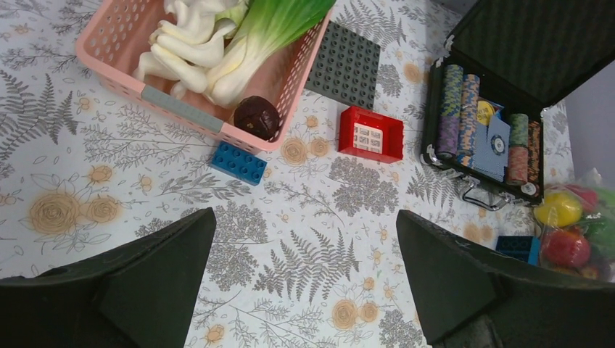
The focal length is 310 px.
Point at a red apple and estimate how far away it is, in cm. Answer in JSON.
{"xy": [566, 249], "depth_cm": 58.9}
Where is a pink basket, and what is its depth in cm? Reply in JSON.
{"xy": [112, 41], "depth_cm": 32.7}
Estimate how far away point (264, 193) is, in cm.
41.2
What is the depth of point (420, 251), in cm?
11.7
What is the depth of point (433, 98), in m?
0.542
